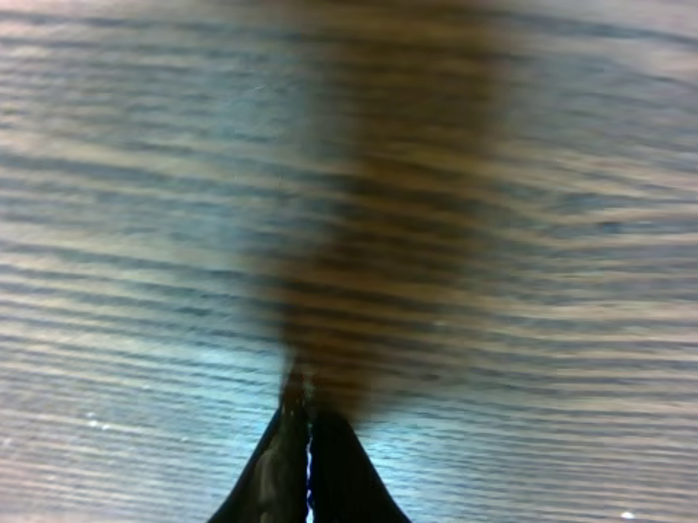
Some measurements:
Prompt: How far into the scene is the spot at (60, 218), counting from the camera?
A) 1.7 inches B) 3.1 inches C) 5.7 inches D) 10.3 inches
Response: B

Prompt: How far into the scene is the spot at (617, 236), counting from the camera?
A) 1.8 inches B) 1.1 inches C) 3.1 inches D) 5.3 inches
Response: C

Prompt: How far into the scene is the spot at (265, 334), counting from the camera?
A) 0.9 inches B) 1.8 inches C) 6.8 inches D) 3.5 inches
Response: D

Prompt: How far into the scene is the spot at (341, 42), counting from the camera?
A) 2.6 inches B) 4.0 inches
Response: A

